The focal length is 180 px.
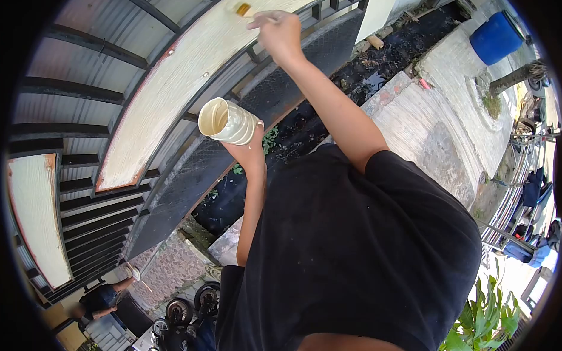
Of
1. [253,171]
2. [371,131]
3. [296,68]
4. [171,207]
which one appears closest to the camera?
[296,68]

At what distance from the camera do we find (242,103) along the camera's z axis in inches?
28.44

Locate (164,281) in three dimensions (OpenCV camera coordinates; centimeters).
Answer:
(-161.5, 144.5, 184.1)

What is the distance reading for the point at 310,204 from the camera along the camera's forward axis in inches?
11.23

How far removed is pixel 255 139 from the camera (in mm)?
406

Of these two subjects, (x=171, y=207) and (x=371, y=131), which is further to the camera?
(x=171, y=207)

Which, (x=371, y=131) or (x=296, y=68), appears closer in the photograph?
(x=296, y=68)

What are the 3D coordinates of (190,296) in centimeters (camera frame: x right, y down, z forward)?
(-125.6, 165.3, 188.9)

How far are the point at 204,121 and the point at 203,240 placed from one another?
1.661 meters

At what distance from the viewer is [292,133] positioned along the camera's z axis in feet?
5.574

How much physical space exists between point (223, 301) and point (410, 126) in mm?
1637

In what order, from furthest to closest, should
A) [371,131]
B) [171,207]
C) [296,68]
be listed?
[171,207] → [371,131] → [296,68]

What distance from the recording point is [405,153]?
1.244 meters

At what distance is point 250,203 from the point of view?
1.374 feet

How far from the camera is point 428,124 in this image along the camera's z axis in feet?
3.770

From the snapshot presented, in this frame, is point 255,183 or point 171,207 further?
point 171,207

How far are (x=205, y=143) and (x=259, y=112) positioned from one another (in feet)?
1.084

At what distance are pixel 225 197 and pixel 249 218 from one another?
1.642 meters

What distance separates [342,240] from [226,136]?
28.1 centimetres

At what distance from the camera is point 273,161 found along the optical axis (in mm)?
1802

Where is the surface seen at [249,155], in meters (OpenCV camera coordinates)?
(-0.071, -0.045, 0.411)

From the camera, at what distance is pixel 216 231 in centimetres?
200.1

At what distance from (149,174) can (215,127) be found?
0.420 m
